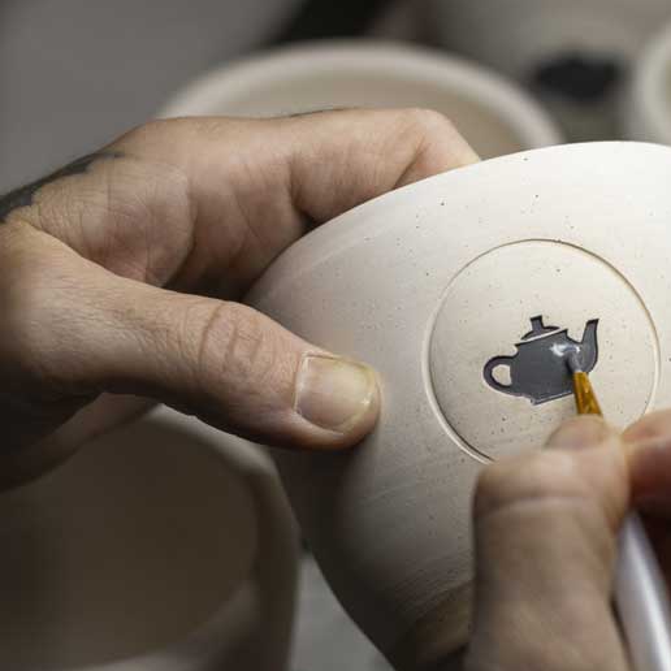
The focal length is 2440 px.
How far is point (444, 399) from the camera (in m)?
0.439
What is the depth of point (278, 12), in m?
0.824
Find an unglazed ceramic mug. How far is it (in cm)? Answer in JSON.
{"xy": [499, 354], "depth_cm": 43.8}
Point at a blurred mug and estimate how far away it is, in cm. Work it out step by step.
Pixel: (371, 86)
Edges: (191, 82), (539, 105)
Size in the image = √((539 - 191)² + (105 - 82)²) = 349 px
True size ≈ 9.8 cm
Depth = focal length × true size / size in the image = 2440 × 9.8 / 349 = 68.5 cm
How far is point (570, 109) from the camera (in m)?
0.788
